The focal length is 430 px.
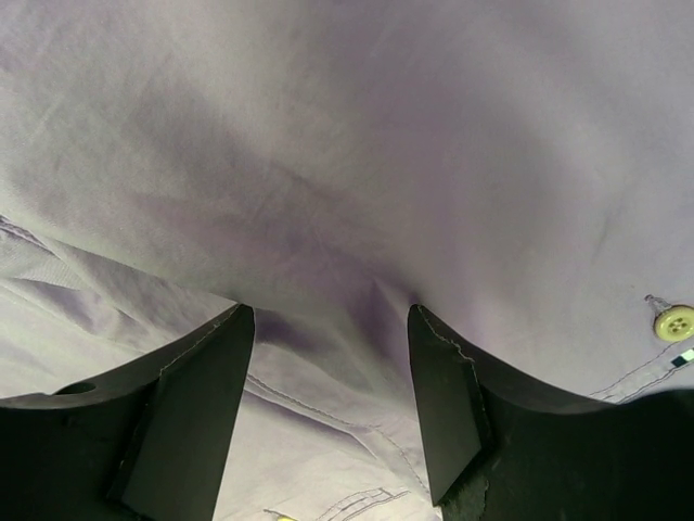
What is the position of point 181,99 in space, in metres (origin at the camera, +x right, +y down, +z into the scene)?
(-0.047, -0.048, 0.121)

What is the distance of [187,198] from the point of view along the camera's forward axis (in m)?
0.13

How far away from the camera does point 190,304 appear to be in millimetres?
152

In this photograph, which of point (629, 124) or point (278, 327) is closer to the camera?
point (629, 124)

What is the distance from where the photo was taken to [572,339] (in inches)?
6.62

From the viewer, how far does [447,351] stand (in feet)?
0.33

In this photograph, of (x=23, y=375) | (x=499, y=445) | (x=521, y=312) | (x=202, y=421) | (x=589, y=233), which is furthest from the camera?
(x=23, y=375)

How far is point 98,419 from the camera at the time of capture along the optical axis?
5.8 cm

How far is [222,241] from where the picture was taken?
14.0 centimetres

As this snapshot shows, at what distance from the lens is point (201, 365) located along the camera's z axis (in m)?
0.10

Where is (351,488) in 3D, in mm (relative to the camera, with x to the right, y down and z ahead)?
(3, 132, 252)

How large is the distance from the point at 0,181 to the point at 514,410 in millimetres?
143

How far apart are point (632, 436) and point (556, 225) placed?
0.370 feet

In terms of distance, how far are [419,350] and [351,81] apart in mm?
81

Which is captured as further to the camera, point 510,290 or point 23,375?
point 23,375

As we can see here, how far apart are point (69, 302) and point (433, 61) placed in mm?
140

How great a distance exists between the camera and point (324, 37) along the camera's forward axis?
113 millimetres

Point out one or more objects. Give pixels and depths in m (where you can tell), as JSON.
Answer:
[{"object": "tiny tag", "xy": [681, 358]}, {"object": "small button", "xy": [675, 322], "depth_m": 0.159}, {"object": "trousers", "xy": [325, 163], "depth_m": 0.132}]
